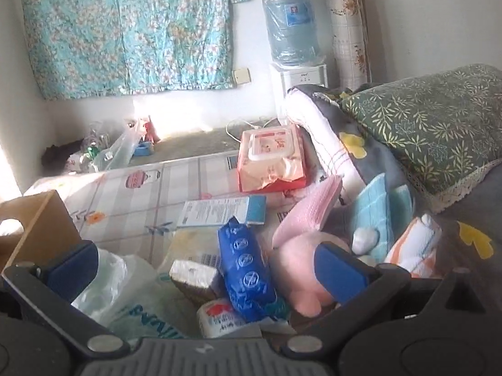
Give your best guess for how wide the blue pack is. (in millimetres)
47

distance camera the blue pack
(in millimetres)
332

